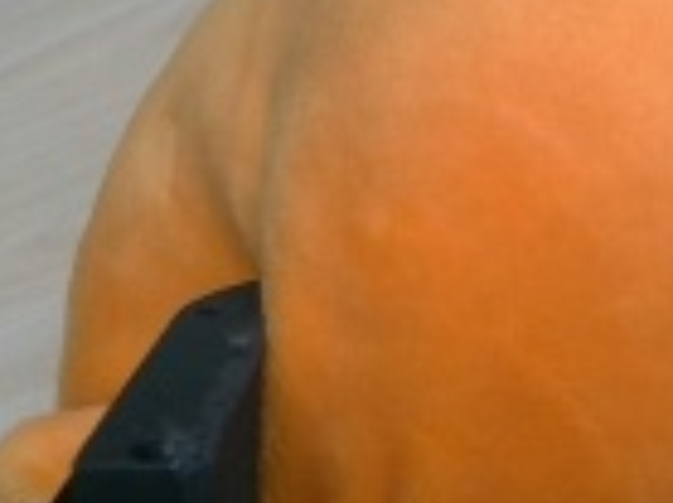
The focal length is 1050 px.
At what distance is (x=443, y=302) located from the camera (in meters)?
0.08

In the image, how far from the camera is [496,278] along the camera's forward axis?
8.3 cm

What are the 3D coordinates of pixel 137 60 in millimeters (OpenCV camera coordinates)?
(-52, -51, 295)

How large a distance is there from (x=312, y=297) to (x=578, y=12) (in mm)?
32

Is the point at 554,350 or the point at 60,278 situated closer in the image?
the point at 554,350

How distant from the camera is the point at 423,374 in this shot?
0.276 ft

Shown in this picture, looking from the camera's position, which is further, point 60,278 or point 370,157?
point 60,278

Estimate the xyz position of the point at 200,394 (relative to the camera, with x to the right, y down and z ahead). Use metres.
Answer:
(-0.010, 0.011, 0.080)

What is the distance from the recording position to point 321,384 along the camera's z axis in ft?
0.29

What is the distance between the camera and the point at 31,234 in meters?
0.26

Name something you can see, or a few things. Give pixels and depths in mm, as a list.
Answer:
- toy (573,263): 82 mm

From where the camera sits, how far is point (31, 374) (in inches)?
8.79

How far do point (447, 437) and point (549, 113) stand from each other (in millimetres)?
27

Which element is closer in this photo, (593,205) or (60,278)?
(593,205)

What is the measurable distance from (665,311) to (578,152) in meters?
0.01

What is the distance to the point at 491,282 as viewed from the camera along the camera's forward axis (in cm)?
8.3

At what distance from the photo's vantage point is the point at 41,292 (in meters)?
0.24
